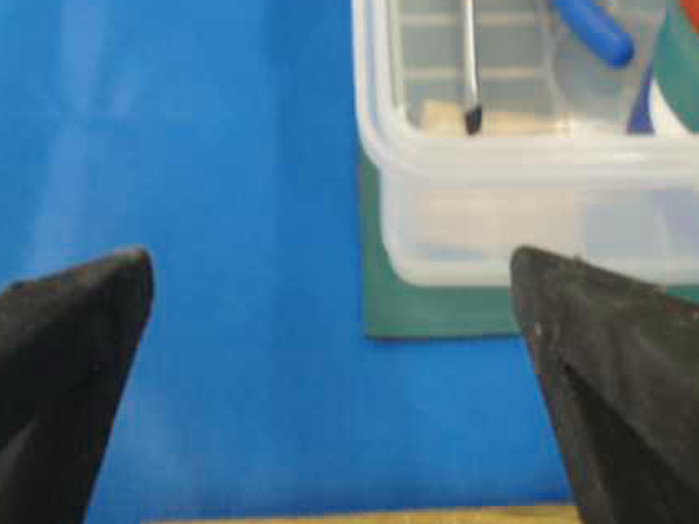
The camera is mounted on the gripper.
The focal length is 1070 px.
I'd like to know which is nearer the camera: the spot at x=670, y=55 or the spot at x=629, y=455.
The spot at x=629, y=455.

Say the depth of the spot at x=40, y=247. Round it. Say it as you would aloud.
Thirty-one centimetres.

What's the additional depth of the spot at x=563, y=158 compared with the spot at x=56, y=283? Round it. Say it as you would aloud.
Ten centimetres.

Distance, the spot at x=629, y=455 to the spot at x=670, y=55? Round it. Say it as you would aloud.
Nineteen centimetres.

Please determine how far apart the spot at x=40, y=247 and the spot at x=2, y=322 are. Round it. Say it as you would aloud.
Twenty-one centimetres.

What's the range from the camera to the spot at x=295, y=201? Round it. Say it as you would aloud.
Thirty-two centimetres.

